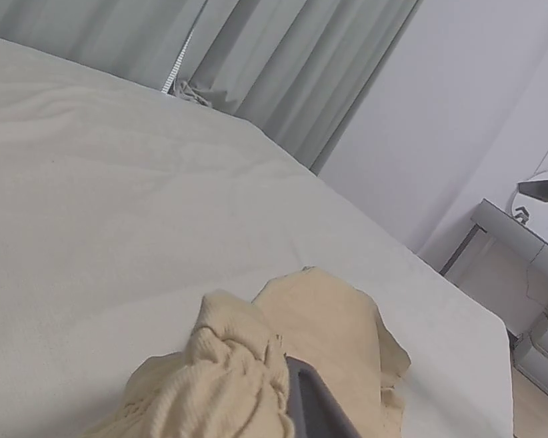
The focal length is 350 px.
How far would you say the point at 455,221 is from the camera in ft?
7.635

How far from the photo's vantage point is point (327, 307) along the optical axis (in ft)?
1.229

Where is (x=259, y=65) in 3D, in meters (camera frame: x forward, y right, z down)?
(1.508, -0.065, -0.714)

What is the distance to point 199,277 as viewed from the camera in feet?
1.396

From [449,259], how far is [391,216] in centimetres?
60.3

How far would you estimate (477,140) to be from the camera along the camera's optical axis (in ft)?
6.456

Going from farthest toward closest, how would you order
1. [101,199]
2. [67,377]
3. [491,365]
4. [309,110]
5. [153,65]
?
[309,110] > [153,65] > [491,365] > [101,199] > [67,377]

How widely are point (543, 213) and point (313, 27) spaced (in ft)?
6.800

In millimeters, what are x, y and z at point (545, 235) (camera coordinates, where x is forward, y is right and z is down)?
(2134, 1965, 161)

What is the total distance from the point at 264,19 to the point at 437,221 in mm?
1802

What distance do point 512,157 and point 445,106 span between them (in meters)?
0.673

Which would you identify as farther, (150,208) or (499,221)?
(499,221)

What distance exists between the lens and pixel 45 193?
376 millimetres

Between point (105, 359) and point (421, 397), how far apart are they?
42.4cm

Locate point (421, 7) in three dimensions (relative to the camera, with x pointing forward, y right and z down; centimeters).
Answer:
(194.4, 99.5, -138.7)

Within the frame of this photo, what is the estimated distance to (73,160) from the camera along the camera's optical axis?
474 mm

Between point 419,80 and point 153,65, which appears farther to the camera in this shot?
point 419,80

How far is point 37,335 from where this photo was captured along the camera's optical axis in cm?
23.6

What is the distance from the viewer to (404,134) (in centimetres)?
211.5

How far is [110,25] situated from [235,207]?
837mm

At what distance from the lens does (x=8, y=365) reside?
20.1 cm

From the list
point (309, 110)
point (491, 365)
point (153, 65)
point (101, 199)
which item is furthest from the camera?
point (309, 110)

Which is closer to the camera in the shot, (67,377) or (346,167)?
(67,377)
